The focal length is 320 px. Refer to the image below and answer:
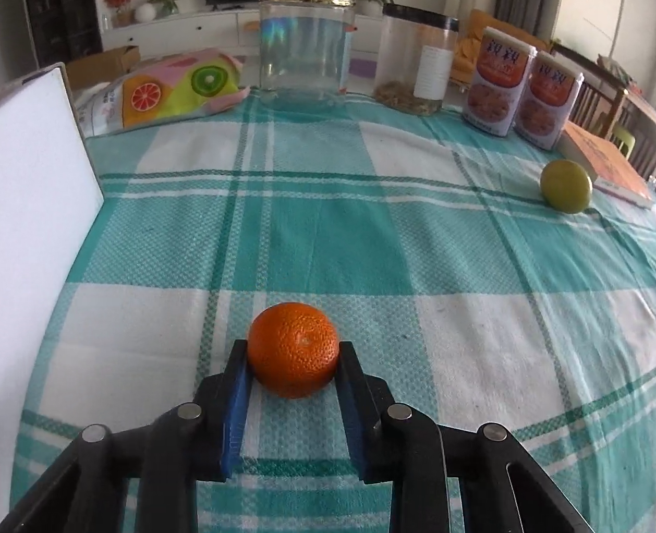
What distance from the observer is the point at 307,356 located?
0.099 metres

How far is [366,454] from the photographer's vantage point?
65mm

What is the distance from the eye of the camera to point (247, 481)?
0.309 ft

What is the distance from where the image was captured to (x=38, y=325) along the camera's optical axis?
4.20 inches

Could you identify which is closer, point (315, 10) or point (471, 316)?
point (471, 316)

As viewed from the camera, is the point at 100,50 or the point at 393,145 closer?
the point at 393,145

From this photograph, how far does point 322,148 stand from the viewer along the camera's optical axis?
23.4 centimetres

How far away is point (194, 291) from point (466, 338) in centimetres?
13.2

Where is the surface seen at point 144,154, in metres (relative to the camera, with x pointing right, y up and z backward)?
(-0.141, 0.089, -0.211)

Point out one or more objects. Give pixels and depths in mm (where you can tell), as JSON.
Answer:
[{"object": "glass jar", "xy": [306, 48]}, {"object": "small orange", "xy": [294, 356], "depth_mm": 97}, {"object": "green fruit", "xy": [565, 185]}, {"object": "fruit-patterned bag", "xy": [170, 92], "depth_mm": 231}, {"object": "clear canister", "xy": [415, 61]}]

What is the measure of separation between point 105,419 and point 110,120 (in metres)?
0.258

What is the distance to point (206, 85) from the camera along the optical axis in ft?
0.781

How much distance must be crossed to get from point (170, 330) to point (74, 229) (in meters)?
0.090

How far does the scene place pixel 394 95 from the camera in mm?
307

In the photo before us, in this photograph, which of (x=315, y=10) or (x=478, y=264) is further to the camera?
(x=315, y=10)

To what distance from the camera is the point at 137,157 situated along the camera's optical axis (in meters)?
0.208

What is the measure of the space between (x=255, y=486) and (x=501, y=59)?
39.0 centimetres

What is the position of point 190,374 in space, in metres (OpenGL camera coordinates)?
(-0.055, -0.044, -0.117)
